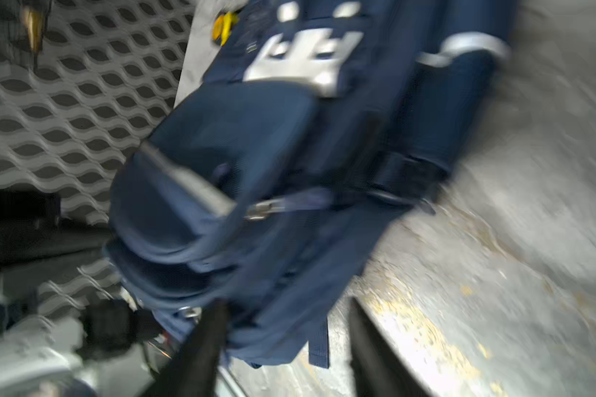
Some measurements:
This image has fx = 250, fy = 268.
how much do we shift the wrist sideways to center the fingers on the navy backpack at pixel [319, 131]
Give it in m.
Right by 0.02 m.
Robot self-check: advance 0.042 m in gripper direction; still short of the navy backpack? Return a boolean.
True
camera view, up or down, to get the fingers pointed at the navy backpack
Up.
